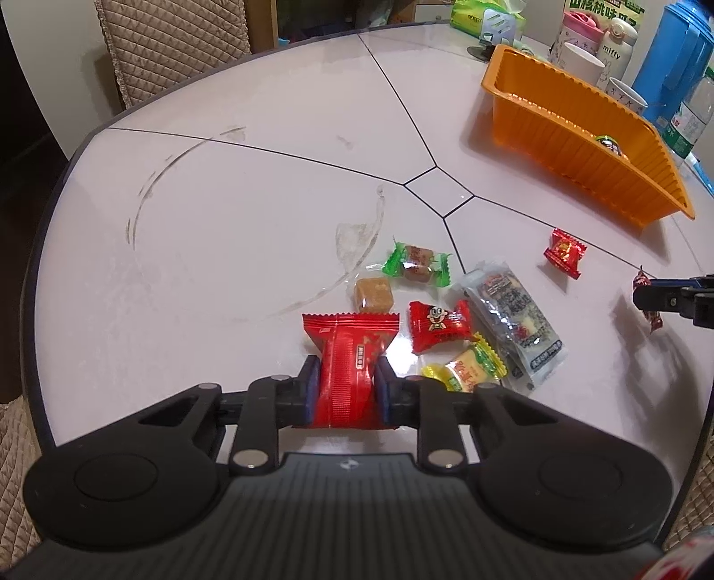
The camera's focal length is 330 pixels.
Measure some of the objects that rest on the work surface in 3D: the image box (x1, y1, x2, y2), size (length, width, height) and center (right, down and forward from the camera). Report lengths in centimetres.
1. green wrapped candy: [382, 242, 450, 287]; [4.2, 2.4, 1.7]; [3.9, -1.4, 21.9] cm
2. brown candy cube: [403, 245, 434, 283]; [2.1, 2.0, 1.7]; [3.9, -1.5, 22.0] cm

